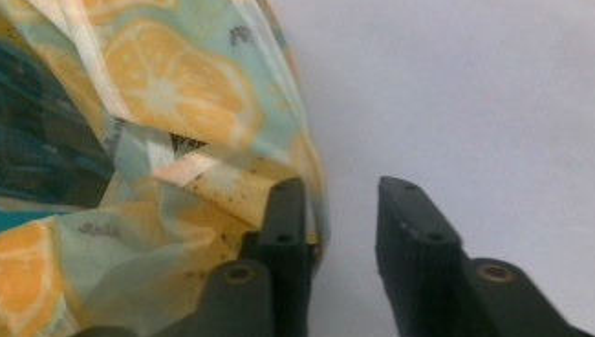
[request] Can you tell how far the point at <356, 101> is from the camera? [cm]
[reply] 24.0 cm
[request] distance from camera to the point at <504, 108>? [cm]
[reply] 22.3 cm
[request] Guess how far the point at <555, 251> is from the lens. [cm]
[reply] 20.6 cm
